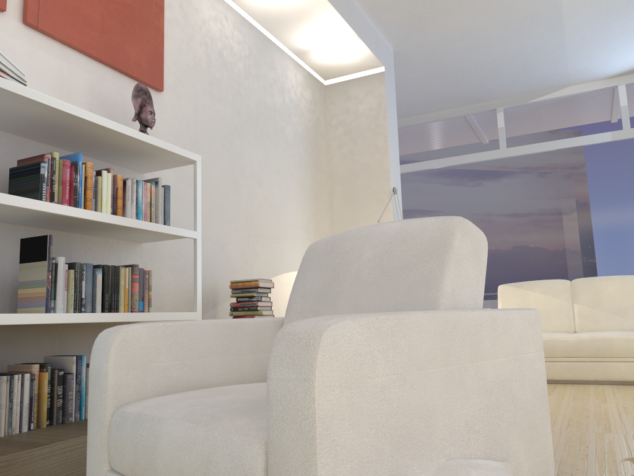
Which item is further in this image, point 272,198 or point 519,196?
point 519,196

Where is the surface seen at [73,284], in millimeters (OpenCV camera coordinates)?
(-1091, 210, 2464)

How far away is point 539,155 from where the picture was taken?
562 inches

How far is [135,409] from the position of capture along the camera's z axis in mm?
1325

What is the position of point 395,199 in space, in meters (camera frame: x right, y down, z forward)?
(0.81, -0.39, 5.67)

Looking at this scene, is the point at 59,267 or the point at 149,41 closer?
the point at 59,267

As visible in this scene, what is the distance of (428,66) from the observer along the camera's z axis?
673cm

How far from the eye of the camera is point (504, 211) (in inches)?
523

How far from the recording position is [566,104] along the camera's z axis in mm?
7895

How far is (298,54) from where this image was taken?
5.60 m

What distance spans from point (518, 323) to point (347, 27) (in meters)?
4.34

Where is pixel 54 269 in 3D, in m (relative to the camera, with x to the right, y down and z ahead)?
(-1.14, 0.14, 2.38)

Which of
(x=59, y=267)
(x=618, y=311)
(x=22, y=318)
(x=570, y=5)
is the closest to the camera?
(x=22, y=318)

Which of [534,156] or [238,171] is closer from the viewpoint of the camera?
[238,171]

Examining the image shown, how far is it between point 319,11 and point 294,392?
4.52 m

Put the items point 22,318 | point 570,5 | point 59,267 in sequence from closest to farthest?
point 22,318 → point 59,267 → point 570,5

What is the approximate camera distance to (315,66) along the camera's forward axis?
586 centimetres

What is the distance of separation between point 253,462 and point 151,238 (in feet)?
8.06

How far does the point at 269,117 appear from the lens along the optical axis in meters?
5.00

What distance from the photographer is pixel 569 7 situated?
18.1ft

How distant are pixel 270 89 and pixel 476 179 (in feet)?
30.3

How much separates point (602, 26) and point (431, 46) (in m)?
1.81

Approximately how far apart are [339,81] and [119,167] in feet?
11.3
